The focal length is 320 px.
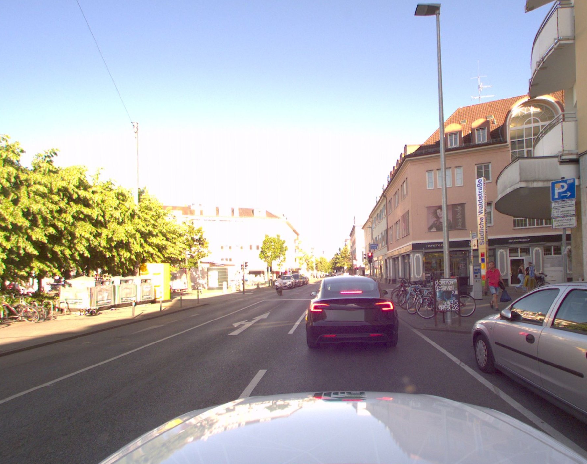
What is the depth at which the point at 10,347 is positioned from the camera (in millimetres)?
8545

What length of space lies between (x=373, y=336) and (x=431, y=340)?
1.79m

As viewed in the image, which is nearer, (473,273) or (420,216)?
(473,273)

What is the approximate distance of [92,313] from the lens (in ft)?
48.4

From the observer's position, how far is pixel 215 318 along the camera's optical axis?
483 inches

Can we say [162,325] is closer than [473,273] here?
Yes

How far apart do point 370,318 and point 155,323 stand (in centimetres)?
931

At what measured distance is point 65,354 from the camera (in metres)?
7.40

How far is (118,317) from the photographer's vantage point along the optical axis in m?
14.3

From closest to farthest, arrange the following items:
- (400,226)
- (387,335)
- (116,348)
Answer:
(387,335) → (116,348) → (400,226)

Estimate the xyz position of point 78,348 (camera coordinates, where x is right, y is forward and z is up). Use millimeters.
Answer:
(-5055, 8099, -2809)

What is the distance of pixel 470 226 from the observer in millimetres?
24229

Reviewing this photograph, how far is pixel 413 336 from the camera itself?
6780 millimetres

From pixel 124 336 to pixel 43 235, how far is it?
269 inches

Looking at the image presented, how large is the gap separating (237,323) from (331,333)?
5280mm

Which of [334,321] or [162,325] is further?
[162,325]

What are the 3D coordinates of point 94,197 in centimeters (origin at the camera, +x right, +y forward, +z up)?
(-923, 1678, 146)

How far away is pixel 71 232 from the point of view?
1610cm

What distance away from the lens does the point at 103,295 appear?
52.3 feet

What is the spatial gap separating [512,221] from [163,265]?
25084 mm

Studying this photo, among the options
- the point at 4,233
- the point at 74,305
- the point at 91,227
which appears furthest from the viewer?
the point at 91,227

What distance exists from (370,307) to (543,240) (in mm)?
23566

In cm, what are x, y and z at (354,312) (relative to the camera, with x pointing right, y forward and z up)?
(114, 562, -145)
